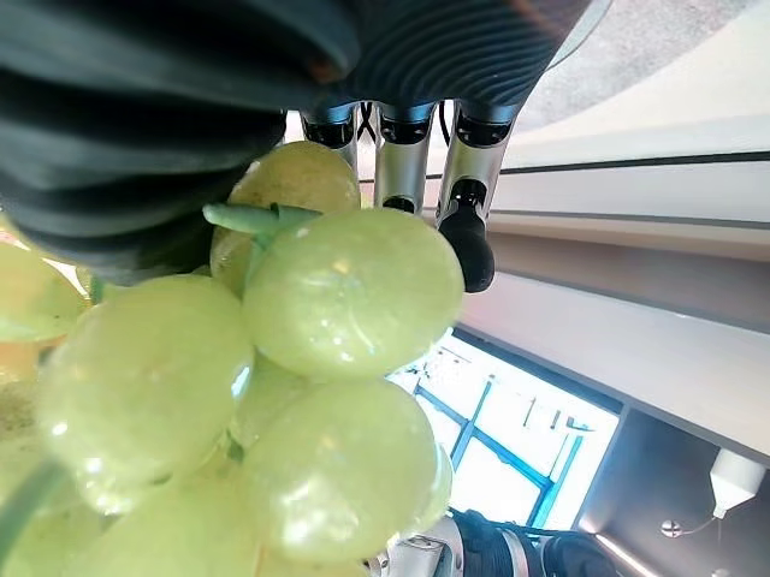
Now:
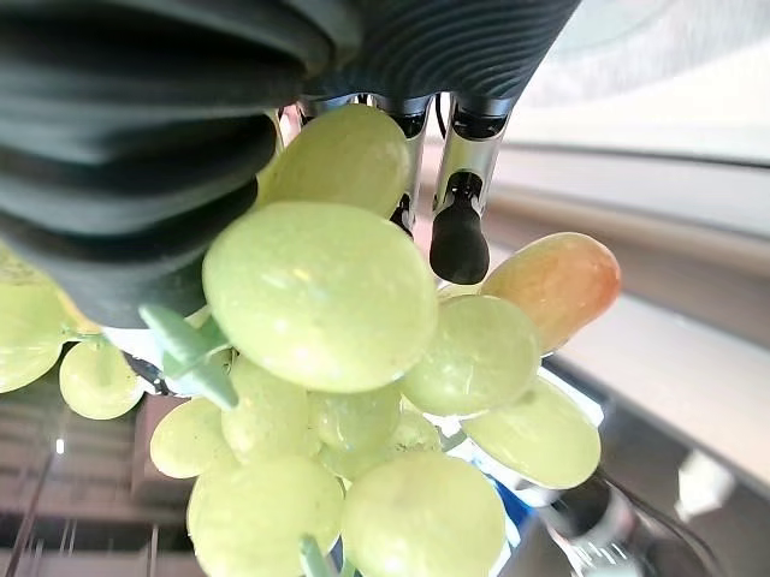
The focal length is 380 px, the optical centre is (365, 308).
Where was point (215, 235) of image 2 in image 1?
moved
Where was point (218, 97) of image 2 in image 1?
on the gripper
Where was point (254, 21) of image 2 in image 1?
on the gripper
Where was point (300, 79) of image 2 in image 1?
on the gripper
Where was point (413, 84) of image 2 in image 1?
on the gripper
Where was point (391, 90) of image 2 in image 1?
on the gripper
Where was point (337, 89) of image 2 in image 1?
on the gripper
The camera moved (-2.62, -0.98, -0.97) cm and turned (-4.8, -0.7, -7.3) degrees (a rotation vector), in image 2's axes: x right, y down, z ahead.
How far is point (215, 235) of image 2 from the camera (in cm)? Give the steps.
In image 1: it moved, so can't triangulate
Depth by eye ~ 6.5 cm
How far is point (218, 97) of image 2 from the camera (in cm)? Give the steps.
In image 1: it moves with the camera, so can't triangulate
Depth by eye ~ 5.0 cm
